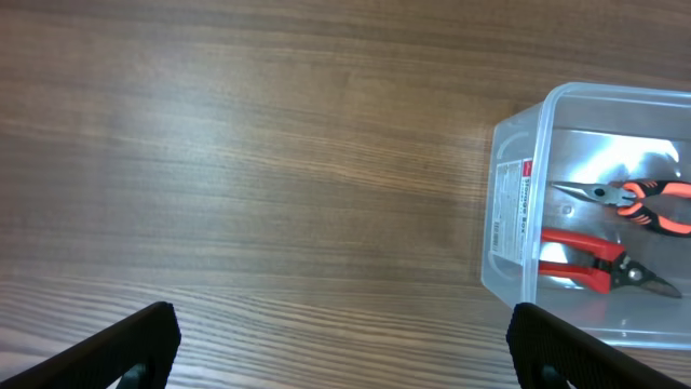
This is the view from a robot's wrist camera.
**Am I, at my fingertips, closer than 23 cm to the orange pliers near [624, 196]?**
No.

